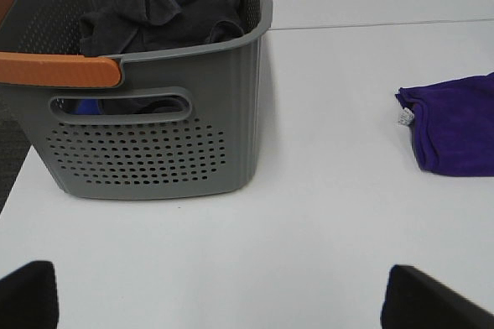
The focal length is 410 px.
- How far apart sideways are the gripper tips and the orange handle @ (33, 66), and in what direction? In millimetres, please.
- left: 137 mm
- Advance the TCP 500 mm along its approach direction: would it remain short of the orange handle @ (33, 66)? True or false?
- false
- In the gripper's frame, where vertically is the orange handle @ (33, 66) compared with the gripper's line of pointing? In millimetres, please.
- up: 43 mm
